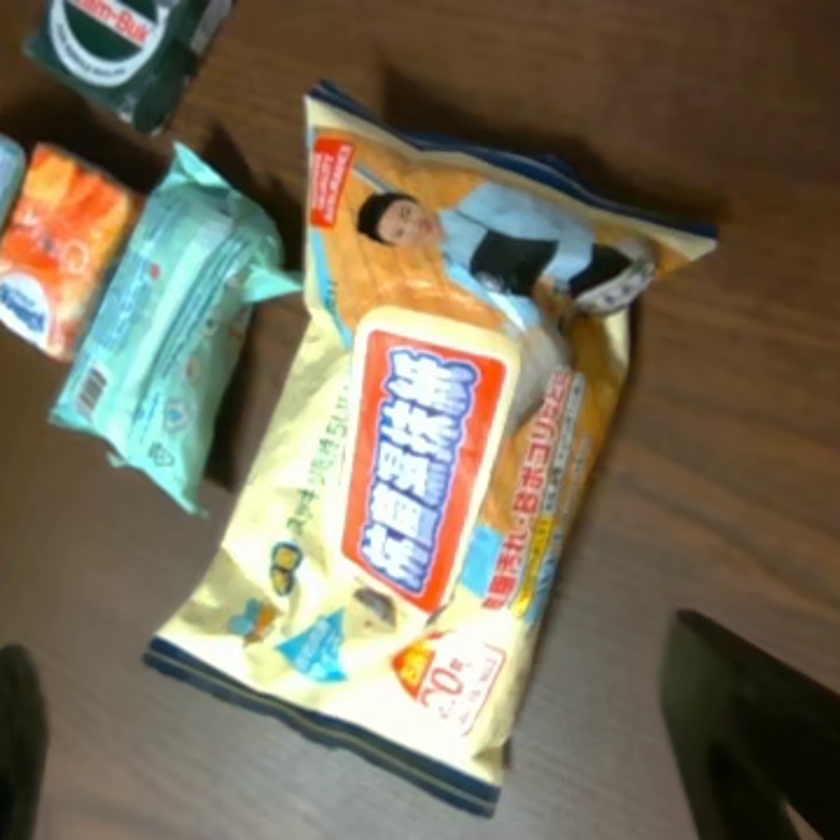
Gripper yanks the mint wipes pack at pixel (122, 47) sideways, camera view: which way does it go, left or right?
[A] right [B] left
Answer:
A
Seen from the wrist camera, should the robot steer its gripper right or left to approach the mint wipes pack?
[A] right [B] left
Answer:
B
